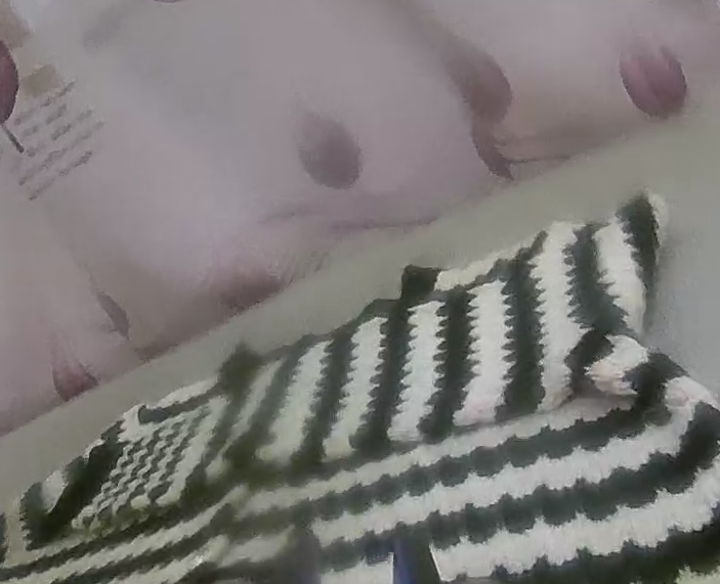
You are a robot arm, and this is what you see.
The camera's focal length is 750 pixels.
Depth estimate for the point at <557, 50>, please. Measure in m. 0.622
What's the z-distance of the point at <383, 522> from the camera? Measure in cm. 31.5
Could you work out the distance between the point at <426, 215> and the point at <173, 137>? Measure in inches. 9.7
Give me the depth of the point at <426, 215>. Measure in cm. 71.2
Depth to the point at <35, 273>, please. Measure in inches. 30.7
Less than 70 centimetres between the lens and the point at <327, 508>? yep
